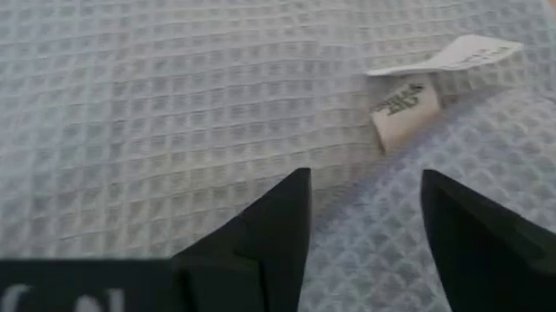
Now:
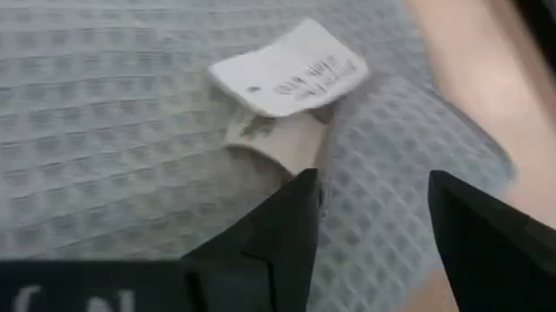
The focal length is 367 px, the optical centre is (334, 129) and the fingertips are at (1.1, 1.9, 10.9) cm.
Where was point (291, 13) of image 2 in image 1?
[433, 26]
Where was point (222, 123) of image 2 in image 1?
[363, 120]
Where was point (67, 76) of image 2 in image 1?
[256, 80]
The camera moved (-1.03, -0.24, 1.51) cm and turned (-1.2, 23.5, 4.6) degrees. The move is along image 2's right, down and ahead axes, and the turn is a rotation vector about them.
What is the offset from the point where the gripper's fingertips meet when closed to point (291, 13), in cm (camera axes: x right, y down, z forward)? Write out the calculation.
Same point in image 1: (433, 26)
Lens distortion: small
With the camera's turn undone = (433, 26) rotated by (1.2, -23.5, -4.6) degrees = (271, 18)
Parallax in x = 271 − 291 = -20 px
Pixels from centre = 271 − 334 = -63 px
Depth = (focal length × move right − pixels from centre × move ahead) / parallax = (367 × (-1.03) − (-63) × 1.51) / (-20) = (-378.01 − (-95.13)) / (-20) = -282.88 / (-20) = 14.1 cm
Right of the camera = (x − centre x) × depth / focal length = (291 − 334) × 14.1 / 367 = -1.7 cm
Down from the camera = (y − centre y) × depth / focal length = (13 − 129) × 14.1 / 367 = -4.5 cm
Offset = (right, down, depth) − fingertips = (-1.7, -4.5, 14.1) − (1.1, 1.9, 10.9) = (-2.8, -6.4, 3.2) cm
Would closing now pinch that exact spot? no
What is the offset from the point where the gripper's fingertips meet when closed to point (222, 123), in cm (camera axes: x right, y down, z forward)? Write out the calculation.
Same point in image 1: (363, 120)
Lens distortion: small
With the camera's turn undone = (363, 120) rotated by (1.2, -23.5, -4.6) degrees = (207, 115)
Parallax in x = 207 − 222 = -15 px
Pixels from centre = 207 − 334 = -127 px
Depth = (focal length × move right − pixels from centre × move ahead) / parallax = (367 × (-1.03) − (-127) × 1.51) / (-15) = (-378.01 − (-191.77)) / (-15) = -186.24 / (-15) = 12.4 cm
Right of the camera = (x − centre x) × depth / focal length = (222 − 334) × 12.4 / 367 = -3.8 cm
Down from the camera = (y − centre y) × depth / focal length = (123 − 129) × 12.4 / 367 = -0.2 cm
Offset = (right, down, depth) − fingertips = (-3.8, -0.2, 12.4) − (1.1, 1.9, 10.9) = (-4.9, -2.1, 1.5) cm
Would closing now pinch that exact spot? no
